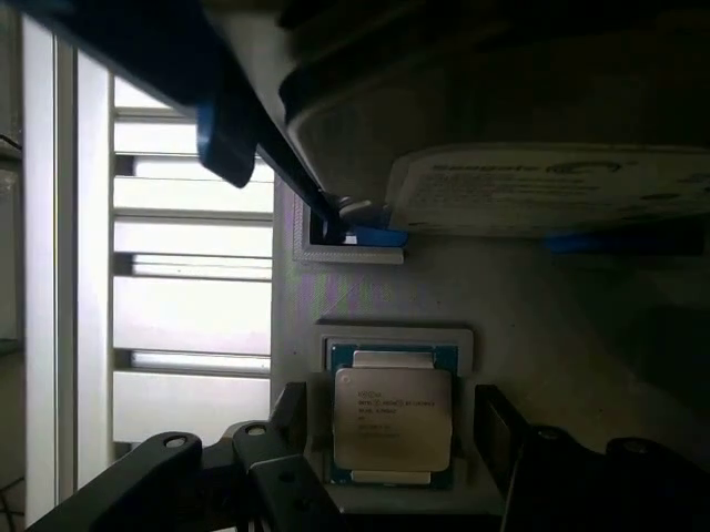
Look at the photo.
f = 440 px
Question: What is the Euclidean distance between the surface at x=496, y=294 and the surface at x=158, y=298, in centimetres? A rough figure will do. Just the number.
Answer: 13

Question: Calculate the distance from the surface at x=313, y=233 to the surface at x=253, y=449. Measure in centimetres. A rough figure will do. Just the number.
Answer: 6

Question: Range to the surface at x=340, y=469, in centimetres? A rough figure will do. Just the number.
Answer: 16

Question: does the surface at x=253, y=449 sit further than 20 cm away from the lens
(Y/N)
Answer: N

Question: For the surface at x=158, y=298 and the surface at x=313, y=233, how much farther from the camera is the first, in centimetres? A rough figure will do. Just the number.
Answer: 5

